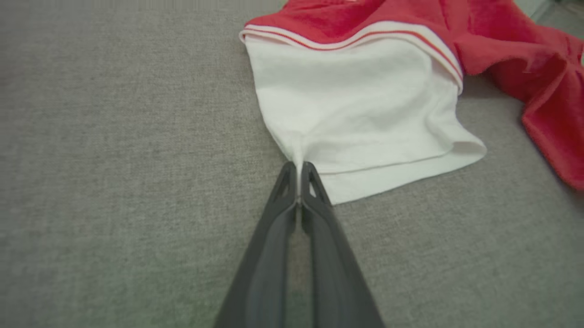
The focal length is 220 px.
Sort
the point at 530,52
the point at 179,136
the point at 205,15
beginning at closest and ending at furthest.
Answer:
1. the point at 179,136
2. the point at 530,52
3. the point at 205,15

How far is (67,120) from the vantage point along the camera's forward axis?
10.1cm

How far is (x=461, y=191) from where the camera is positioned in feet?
0.379

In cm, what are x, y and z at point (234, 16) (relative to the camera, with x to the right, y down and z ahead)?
(-4.6, -11.3, 17.6)

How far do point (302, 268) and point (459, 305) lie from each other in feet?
0.224

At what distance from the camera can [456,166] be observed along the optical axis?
124 mm

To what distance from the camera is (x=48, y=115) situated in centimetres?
10.1

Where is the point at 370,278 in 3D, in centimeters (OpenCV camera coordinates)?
(3.1, 4.9, 8.8)

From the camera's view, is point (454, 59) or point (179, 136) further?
point (454, 59)

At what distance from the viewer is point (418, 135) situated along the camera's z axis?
5.02 inches

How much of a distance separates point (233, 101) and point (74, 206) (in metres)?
0.083

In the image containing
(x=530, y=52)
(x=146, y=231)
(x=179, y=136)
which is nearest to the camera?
(x=146, y=231)

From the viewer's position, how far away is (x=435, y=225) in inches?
4.08

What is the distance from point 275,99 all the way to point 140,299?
10.5 cm

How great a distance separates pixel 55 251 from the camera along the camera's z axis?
2.94 inches

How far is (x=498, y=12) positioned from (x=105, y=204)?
10.89 inches

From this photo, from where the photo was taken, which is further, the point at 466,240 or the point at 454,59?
the point at 454,59

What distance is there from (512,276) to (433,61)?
12.1 centimetres

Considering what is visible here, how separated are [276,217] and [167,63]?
120mm

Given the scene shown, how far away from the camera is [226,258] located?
0.083m

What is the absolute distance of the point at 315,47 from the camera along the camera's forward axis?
13.9 centimetres

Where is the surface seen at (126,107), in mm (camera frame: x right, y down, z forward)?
(-84, -25, 110)
